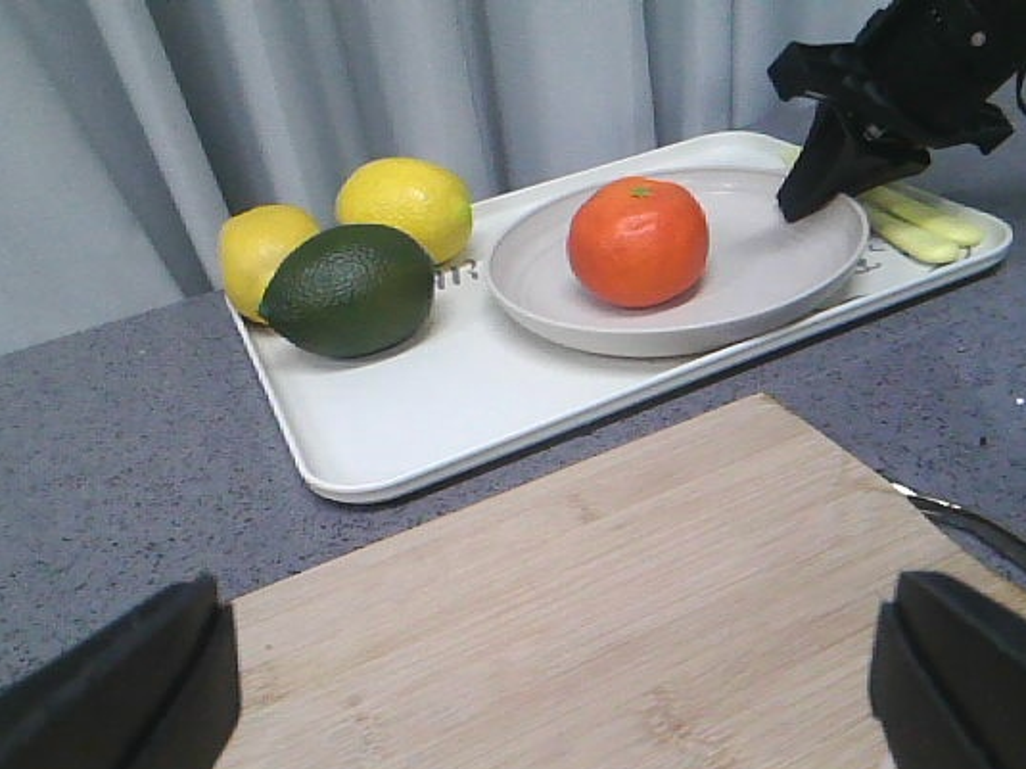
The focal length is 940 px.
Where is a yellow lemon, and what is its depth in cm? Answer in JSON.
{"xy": [417, 196], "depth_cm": 52.5}
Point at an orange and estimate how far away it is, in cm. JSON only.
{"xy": [637, 238], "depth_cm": 45.1}
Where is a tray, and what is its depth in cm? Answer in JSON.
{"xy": [378, 430], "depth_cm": 42.7}
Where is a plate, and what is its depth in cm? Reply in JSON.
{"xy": [769, 273], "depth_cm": 50.1}
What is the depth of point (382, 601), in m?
0.315
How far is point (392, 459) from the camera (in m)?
0.405
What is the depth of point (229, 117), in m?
0.589
